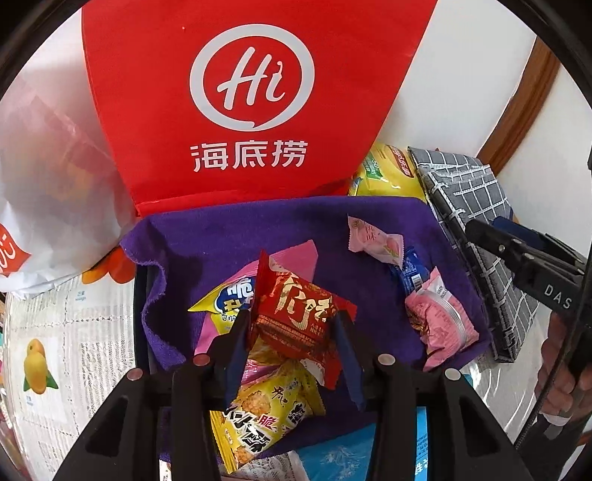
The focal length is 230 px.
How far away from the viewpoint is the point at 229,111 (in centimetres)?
13.8

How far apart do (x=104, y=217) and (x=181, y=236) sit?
0.281ft

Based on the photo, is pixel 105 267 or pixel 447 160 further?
pixel 447 160

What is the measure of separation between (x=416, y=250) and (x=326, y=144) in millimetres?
163

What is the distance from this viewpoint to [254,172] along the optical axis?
0.190m

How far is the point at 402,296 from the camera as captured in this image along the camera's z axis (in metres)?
0.215

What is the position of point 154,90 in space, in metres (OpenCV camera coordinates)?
(-0.089, -0.099, 0.103)

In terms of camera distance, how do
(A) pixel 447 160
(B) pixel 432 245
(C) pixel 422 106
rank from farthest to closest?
(A) pixel 447 160, (C) pixel 422 106, (B) pixel 432 245

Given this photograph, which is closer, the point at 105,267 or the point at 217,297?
the point at 217,297

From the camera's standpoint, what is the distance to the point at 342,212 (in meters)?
0.243

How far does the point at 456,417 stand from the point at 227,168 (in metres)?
0.206

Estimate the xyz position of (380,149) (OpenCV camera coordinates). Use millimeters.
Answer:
(119, -131, 294)

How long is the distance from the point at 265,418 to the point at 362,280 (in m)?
0.157

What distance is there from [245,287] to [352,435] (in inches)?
4.70

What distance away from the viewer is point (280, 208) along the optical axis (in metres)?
0.221

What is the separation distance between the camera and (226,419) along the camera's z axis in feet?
0.338

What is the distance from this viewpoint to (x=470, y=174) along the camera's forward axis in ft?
1.037

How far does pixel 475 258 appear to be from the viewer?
0.717 ft

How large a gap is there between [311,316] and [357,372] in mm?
40

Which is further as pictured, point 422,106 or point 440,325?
point 422,106

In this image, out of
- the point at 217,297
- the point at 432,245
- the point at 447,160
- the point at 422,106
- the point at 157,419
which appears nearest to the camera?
the point at 157,419

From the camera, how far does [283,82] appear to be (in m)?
0.129

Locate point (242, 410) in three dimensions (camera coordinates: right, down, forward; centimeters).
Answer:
(-3.1, 9.7, 10.4)
